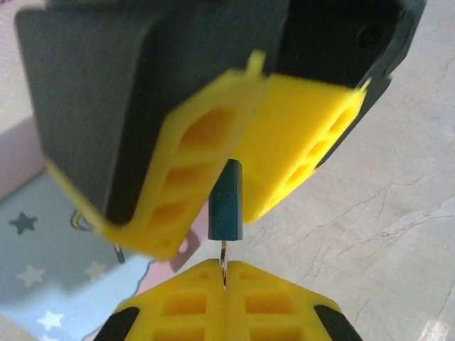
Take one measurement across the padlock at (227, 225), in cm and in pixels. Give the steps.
Physical size ≈ 1.1 cm
Opposite edges: (208, 225), (242, 225)
Apparent size = 242 - 208 = 34 px
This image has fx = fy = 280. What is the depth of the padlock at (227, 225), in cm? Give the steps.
Depth = focal length × physical size / apparent size = 280 × 1.1 / 34 = 9.1 cm
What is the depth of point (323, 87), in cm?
7.9
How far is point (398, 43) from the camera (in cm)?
7.2
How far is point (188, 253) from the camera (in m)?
0.20
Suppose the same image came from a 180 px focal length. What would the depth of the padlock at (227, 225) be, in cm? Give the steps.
Depth = focal length × physical size / apparent size = 180 × 1.1 / 34 = 5.8 cm
